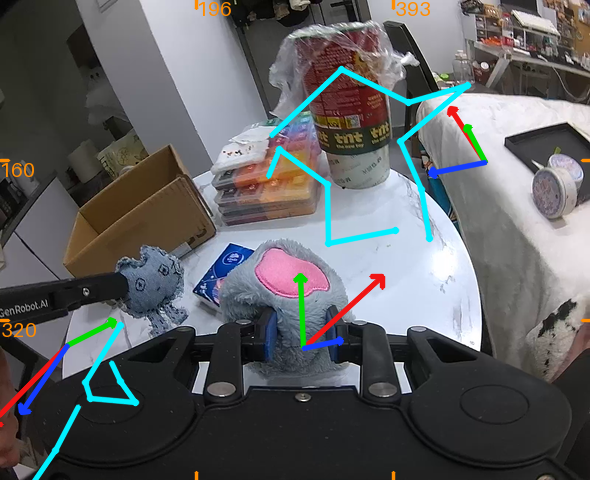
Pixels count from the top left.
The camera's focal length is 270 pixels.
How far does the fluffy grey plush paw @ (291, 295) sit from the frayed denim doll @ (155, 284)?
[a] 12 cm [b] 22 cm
a

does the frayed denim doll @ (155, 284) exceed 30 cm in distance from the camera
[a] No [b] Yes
a

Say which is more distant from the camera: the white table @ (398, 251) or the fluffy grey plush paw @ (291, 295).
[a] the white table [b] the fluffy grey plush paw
a

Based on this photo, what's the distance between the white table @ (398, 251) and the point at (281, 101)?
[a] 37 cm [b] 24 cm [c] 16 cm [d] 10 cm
b

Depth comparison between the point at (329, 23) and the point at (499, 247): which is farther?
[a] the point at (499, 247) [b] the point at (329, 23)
b

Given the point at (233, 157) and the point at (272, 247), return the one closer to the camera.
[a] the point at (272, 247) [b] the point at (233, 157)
a

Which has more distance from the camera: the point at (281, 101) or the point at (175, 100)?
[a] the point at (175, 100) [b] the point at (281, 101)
a

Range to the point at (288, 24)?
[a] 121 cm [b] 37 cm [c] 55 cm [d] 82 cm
a

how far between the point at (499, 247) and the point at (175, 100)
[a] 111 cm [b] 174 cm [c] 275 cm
a

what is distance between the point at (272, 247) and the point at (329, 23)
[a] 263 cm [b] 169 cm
b

